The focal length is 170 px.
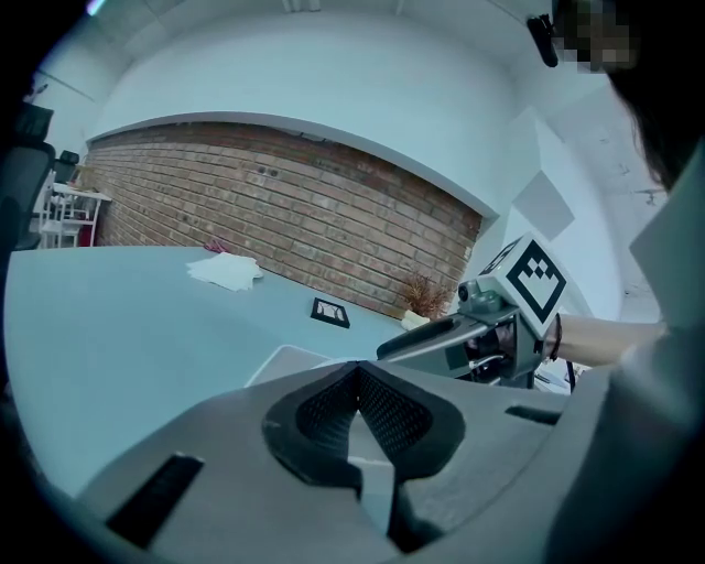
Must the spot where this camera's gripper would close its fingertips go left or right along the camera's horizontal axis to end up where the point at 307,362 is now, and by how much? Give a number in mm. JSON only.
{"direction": "left", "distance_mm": 62}

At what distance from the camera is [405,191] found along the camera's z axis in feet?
2.329

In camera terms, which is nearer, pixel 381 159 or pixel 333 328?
pixel 333 328

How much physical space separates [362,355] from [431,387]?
0.985ft

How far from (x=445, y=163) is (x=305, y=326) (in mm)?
816

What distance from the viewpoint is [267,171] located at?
0.661 m

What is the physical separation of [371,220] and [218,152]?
36.47 inches

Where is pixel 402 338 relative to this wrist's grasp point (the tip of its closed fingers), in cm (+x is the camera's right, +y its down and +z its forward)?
(4.9, 1.3, 7.1)

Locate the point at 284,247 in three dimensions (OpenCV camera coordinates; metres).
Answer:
(-0.308, -0.154, 0.714)

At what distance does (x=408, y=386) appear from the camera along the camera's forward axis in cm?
7.0

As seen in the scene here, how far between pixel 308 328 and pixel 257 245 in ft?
1.817

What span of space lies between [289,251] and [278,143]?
557 mm

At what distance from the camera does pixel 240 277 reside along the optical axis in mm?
453

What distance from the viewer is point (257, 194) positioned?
2.210 feet

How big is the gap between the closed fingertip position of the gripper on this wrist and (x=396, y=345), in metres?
0.079

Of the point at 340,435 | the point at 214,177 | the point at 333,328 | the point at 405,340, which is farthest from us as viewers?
the point at 214,177

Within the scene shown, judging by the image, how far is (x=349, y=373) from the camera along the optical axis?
3.76 inches

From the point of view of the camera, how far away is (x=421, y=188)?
0.711 metres

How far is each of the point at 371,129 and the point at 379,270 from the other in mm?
611

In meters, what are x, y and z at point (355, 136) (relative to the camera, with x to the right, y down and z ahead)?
(0.009, -0.588, 0.547)

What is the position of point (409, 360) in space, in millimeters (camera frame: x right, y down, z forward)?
(51, 72, 139)

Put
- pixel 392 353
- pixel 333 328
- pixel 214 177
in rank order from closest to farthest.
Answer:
pixel 392 353 < pixel 333 328 < pixel 214 177

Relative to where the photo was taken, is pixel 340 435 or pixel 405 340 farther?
pixel 405 340

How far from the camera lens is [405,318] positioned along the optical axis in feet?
2.181

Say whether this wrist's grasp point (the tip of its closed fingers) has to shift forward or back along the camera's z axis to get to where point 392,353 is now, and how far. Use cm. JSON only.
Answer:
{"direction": "forward", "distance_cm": 4.6}

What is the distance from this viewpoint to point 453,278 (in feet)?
2.556

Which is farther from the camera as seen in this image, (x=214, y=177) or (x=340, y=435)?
(x=214, y=177)
